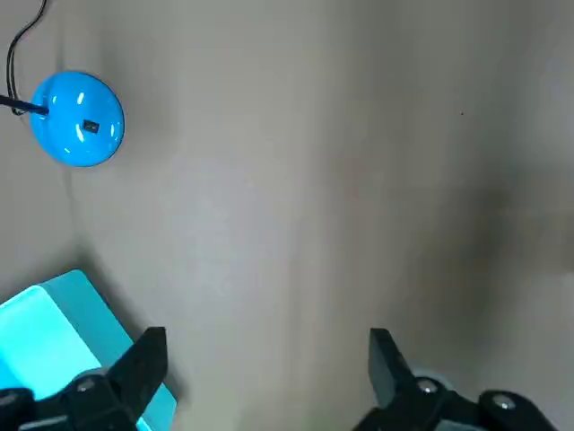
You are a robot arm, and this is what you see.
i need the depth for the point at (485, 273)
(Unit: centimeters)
58.4 cm
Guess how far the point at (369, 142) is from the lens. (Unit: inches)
21.4 in
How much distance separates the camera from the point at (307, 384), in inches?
24.6 in
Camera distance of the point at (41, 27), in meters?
0.516 m
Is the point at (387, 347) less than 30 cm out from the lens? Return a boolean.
true
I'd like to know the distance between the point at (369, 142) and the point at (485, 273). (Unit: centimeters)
29.8 cm
